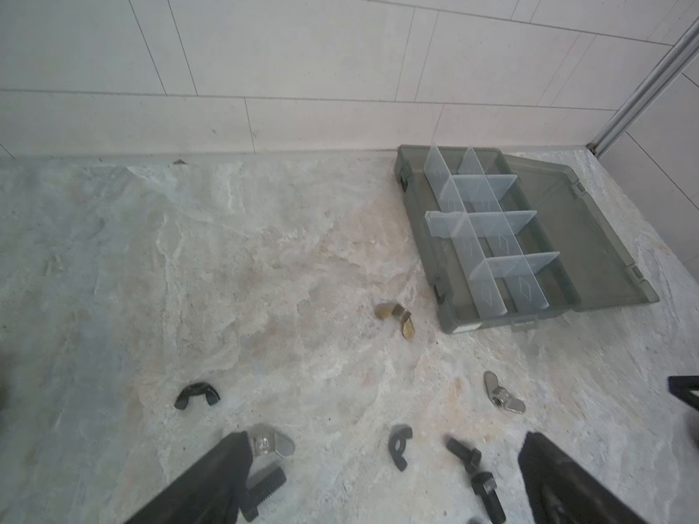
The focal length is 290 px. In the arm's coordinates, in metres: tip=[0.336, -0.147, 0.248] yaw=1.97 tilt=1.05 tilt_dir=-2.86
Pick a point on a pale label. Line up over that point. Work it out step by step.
Pale label: pixel (465, 328)
Where the gripper would land: (332, 471)
Offset right in the image ≈ 0.152 m
Offset up in the image ≈ 0.141 m
Image right, in the arm's axes = (cos(yaw), sin(yaw)) = (cos(1.97), sin(1.97)) = (-0.389, 0.921)
Image up, in the arm's axes = (-sin(yaw), cos(yaw)) = (-0.921, -0.389)
Move = offset right · image right + offset up · image up = 0.152 · (-0.389, 0.921) + 0.141 · (-0.921, -0.389) = (-0.189, 0.085) m
New position = tip + move = (0.336, -0.147) + (-0.189, 0.085) = (0.147, -0.062) m
Length of the move = √((-0.189)² + 0.085²) = 0.207 m
Lined up to begin with (within 0.02 m)? 0.207 ≥ 0.02, so no
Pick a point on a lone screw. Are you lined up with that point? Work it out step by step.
Lone screw: pixel (266, 485)
Where the gripper would land: (332, 471)
Offset right in the image ≈ -0.059 m
Offset up in the image ≈ -0.010 m
Image right, in the arm's axes = (cos(yaw), sin(yaw)) = (cos(1.97), sin(1.97)) = (-0.389, 0.921)
Image up, in the arm's axes = (-sin(yaw), cos(yaw)) = (-0.921, -0.389)
Move = offset right · image right + offset up · image up = -0.059 · (-0.389, 0.921) + (-0.010) · (-0.921, -0.389) = (0.032, -0.050) m
New position = tip + move = (0.336, -0.147) + (0.032, -0.050) = (0.368, -0.197) m
Length of the move = √(0.032² + (-0.050)²) = 0.059 m
Lined up (within 0.02 m)? 0.059 ≥ 0.02, so no
